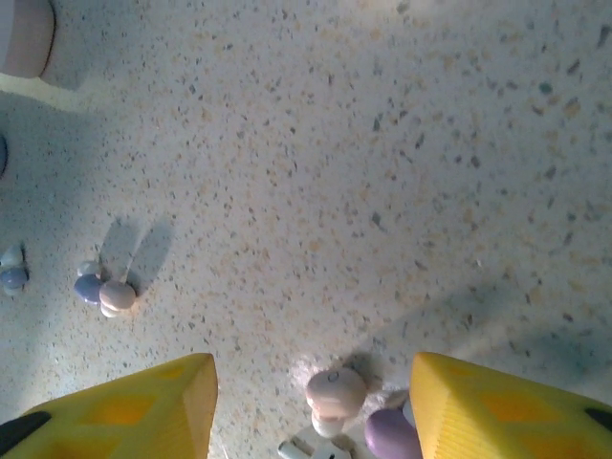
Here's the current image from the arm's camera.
Q: From where this photo was taken, how far away is pixel (x=401, y=430) (mm)? Digits only.
A: 112
Q: So is pixel (x=448, y=158) further from the camera than 50 millimetres, would you say?
A: yes
Q: Which sits in front relative to the camera, pixel (x=332, y=421) or pixel (x=177, y=326)?
A: pixel (x=332, y=421)
Q: Based on this photo, what's the distance between pixel (x=177, y=326) and pixel (x=332, y=421) (mm)? Digits only.
A: 97
Q: depth from camera for pixel (x=526, y=103)
(Unit: mm) Digits only.
A: 100
